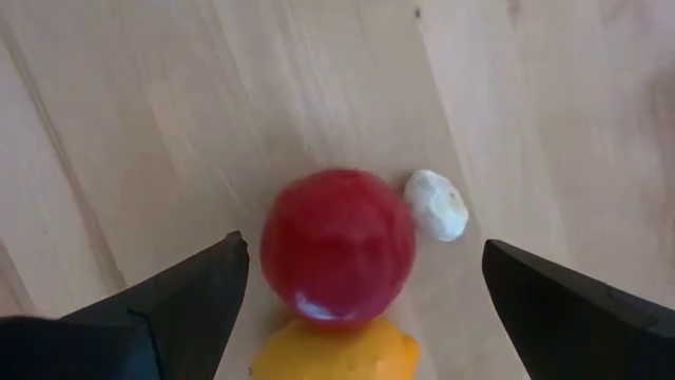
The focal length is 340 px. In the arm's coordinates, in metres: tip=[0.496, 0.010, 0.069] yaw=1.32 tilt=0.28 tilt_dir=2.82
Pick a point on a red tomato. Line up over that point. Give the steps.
Red tomato: pixel (338, 245)
Where the gripper would land: (368, 240)
Error right in the picture ≈ -0.011 m
Error up in the picture ≈ -0.001 m
Picture right, in the arm's axes = (cos(yaw), sin(yaw)) = (cos(1.32), sin(1.32)) = (0.248, 0.969)
Picture up, in the arm's axes = (-sin(yaw), cos(yaw)) = (-0.969, 0.248)
Move = error right × picture right + error up × picture up = -0.011 × (0.248, 0.969) + (-0.001) × (-0.969, 0.248) = (-0.002, -0.011) m
Goal = tip + move = (0.496, 0.010) + (-0.002, -0.011) = (0.494, -0.001) m
Length of the move = √((-0.002)² + (-0.011)²) = 0.011 m
Already lined up (within 0.02 m)? 0.011 < 0.02, so yes
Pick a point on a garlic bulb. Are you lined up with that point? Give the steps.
Garlic bulb: pixel (437, 206)
Where the gripper would land: (368, 240)
Error right in the picture ≈ 0.034 m
Error up in the picture ≈ 0.009 m
Picture right, in the arm's axes = (cos(yaw), sin(yaw)) = (cos(1.32), sin(1.32)) = (0.248, 0.969)
Picture up, in the arm's axes = (-sin(yaw), cos(yaw)) = (-0.969, 0.248)
Move = error right × picture right + error up × picture up = 0.034 × (0.248, 0.969) + 0.009 × (-0.969, 0.248) = (0.000, 0.035) m
Goal = tip + move = (0.496, 0.010) + (0.000, 0.035) = (0.496, 0.045) m
Length of the move = √(0.000² + 0.035²) = 0.035 m
Lined up (within 0.02 m)? 0.035 ≥ 0.02, so no
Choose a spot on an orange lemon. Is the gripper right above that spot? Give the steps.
Orange lemon: pixel (336, 354)
Where the gripper would land: (368, 240)
Error right in the picture ≈ -0.010 m
Error up in the picture ≈ -0.052 m
Picture right, in the arm's axes = (cos(yaw), sin(yaw)) = (cos(1.32), sin(1.32)) = (0.248, 0.969)
Picture up, in the arm's axes = (-sin(yaw), cos(yaw)) = (-0.969, 0.248)
Move = error right × picture right + error up × picture up = -0.010 × (0.248, 0.969) + (-0.052) × (-0.969, 0.248) = (0.048, -0.023) m
Goal = tip + move = (0.496, 0.010) + (0.048, -0.023) = (0.544, -0.013) m
Length of the move = √(0.048² + (-0.023)²) = 0.053 m
Lined up (within 0.02 m)? 0.053 ≥ 0.02, so no
